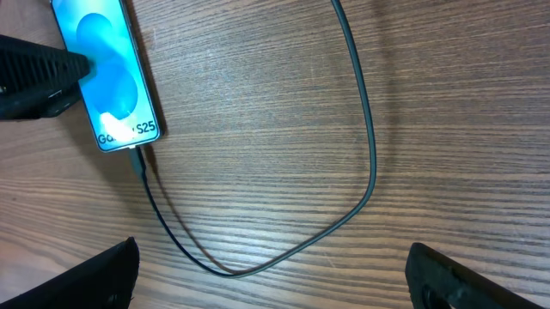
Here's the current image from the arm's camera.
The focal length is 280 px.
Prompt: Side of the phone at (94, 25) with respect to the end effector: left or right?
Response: Left, judging by the image.

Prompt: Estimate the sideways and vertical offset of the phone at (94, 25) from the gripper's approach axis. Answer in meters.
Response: Move 0.157 m to the left and 0.073 m up.

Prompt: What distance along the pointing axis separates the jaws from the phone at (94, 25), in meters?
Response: About 0.193 m, forward only.

